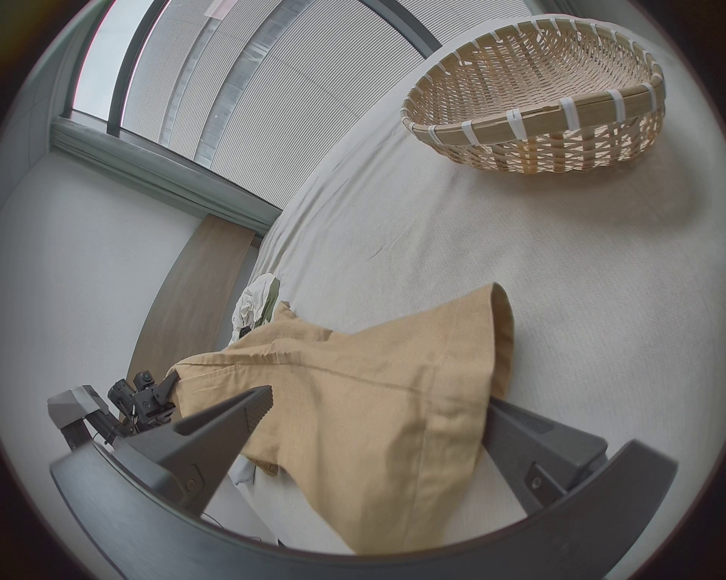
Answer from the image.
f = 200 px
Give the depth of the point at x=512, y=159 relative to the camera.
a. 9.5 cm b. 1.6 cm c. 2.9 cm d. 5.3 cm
a.
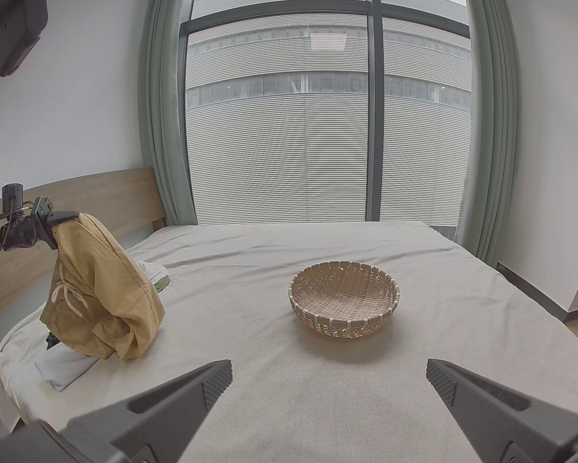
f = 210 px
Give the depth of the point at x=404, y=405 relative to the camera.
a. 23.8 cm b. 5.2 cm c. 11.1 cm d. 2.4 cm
a.
